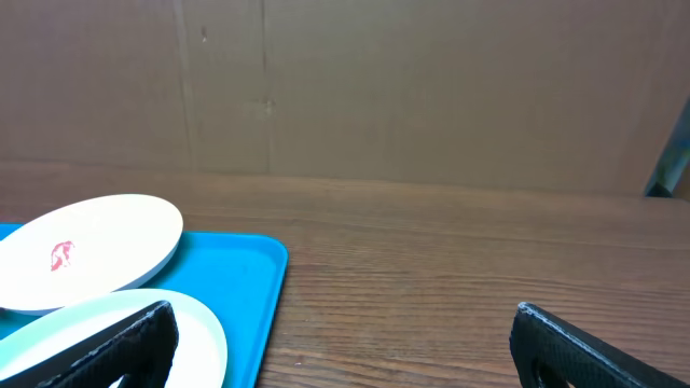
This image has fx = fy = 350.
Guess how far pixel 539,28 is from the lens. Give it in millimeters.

509 millimeters

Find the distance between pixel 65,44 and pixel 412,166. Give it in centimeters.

62.6 centimeters

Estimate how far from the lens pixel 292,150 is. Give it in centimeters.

62.6 centimeters

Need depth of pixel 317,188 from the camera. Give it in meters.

0.598 meters

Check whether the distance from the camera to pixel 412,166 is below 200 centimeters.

yes

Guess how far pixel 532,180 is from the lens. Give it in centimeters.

60.9 centimeters

